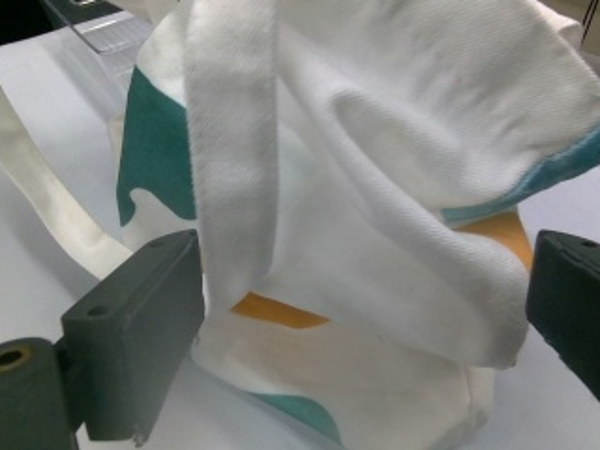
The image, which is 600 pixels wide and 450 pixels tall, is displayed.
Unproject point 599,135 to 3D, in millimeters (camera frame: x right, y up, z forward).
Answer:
(76, 23, 98)

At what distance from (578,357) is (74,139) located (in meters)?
0.444

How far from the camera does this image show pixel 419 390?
7.87 inches

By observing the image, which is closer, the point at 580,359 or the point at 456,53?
the point at 580,359

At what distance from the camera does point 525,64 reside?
0.085 m

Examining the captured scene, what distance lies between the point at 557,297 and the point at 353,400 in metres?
0.143

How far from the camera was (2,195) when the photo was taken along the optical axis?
1.201 feet

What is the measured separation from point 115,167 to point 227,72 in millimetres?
325

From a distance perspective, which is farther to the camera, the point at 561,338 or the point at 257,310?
the point at 257,310

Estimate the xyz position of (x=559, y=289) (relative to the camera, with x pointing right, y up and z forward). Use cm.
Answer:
(5.4, -1.3, 8.1)

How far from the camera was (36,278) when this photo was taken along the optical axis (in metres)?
0.304

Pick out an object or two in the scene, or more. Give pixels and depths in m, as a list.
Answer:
- white strap [231,141]: 0.087 m

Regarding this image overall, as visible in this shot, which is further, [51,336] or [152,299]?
[51,336]

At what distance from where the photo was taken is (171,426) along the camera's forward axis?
229mm

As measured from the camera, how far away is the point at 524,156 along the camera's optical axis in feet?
0.358

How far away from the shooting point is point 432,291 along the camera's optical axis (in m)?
0.114

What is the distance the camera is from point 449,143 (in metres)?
0.115

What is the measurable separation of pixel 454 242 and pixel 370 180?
0.025 m
